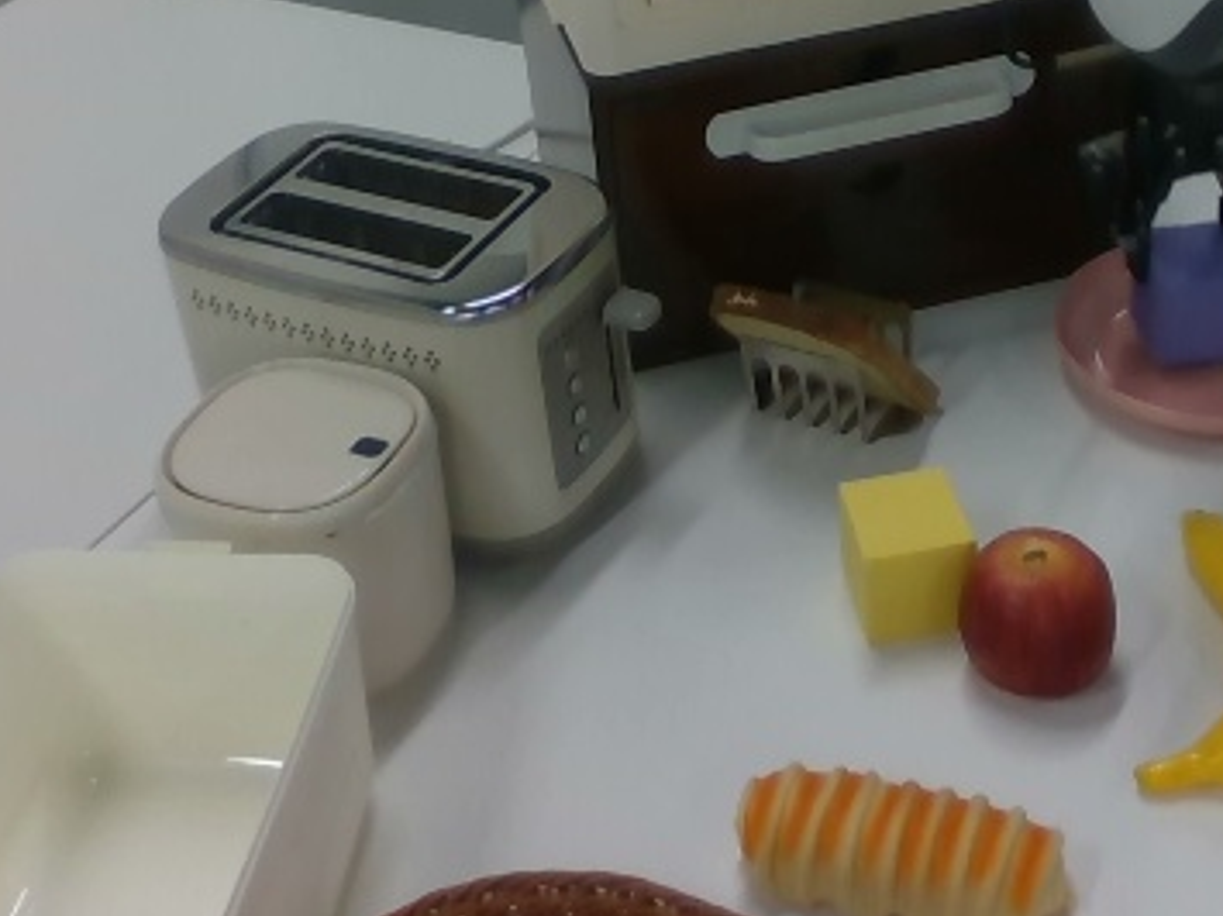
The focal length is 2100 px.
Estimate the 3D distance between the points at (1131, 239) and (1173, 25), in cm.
28.2
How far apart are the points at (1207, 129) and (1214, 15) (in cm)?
24.6
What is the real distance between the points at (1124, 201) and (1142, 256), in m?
0.04
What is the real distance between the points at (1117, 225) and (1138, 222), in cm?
1.4
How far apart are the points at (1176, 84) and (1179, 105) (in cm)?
1.4
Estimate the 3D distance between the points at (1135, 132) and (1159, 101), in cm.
3.2
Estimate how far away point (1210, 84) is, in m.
1.16
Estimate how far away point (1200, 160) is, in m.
1.22
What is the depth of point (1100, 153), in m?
1.21
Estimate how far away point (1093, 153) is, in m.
1.21
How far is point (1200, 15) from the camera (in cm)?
98.0
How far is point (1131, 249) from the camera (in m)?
1.26
